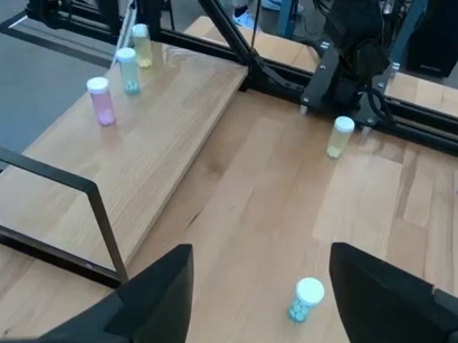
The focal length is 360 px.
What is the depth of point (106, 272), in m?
0.372
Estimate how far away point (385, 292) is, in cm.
7.9
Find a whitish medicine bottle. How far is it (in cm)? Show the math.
Location: (140, 29)
Endpoints: (138, 23), (146, 67)
Size in pixels = sqrt((146 - 138)**2 + (67 - 23)**2) = 45 px
Actual size ~ 6.6 cm
Distance = focal length * actual size / size in pixels = 360 * 6.6 / 45 = 52.8 cm
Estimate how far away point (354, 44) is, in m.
0.503
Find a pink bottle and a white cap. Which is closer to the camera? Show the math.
Pink bottle: at (97, 84), depth ~ 44.9 cm
White cap: at (308, 288), depth ~ 35.4 cm
Compare the depths: 35.4 < 44.9
Closer to the camera: white cap
